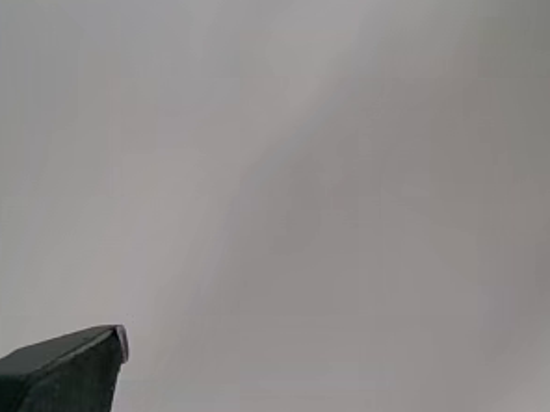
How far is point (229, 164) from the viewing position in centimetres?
17.9

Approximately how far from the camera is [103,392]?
9.5 cm

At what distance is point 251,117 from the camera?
0.604 ft

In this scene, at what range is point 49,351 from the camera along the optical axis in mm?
88

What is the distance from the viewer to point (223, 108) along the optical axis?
185mm

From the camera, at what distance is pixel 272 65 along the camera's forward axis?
18.9cm

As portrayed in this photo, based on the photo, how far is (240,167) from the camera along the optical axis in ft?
0.59

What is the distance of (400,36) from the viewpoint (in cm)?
19.0

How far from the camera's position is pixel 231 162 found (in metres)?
0.18

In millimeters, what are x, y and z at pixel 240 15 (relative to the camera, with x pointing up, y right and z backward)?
(48, -8, -195)
